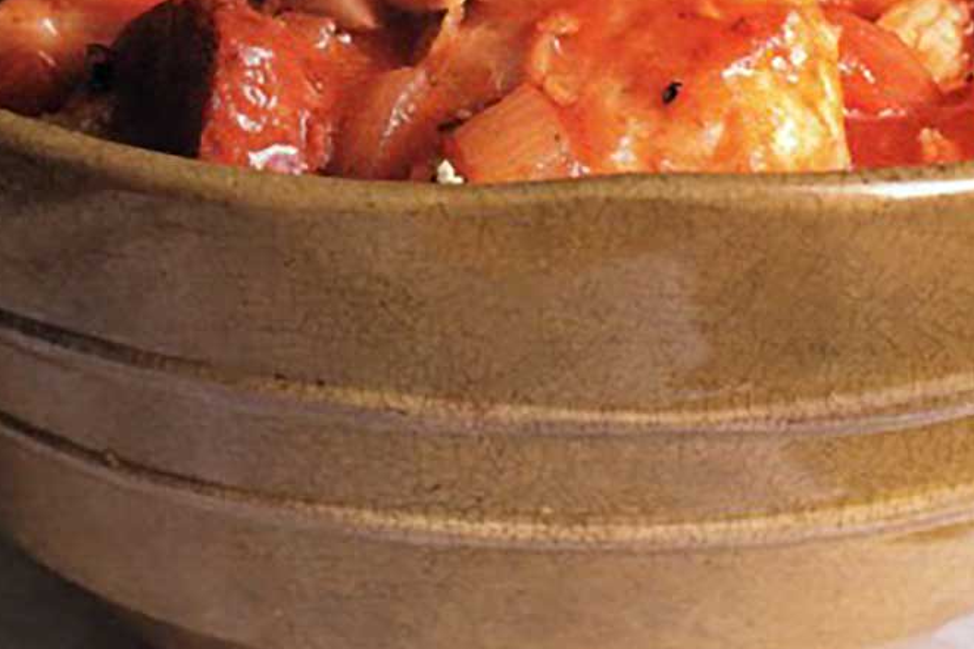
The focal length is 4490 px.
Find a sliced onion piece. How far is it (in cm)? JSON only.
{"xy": [512, 143], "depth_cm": 42.1}
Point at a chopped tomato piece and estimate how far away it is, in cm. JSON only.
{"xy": [952, 128], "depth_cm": 44.0}
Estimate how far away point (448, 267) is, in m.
0.41
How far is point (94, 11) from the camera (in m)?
0.46
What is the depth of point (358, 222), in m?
0.40
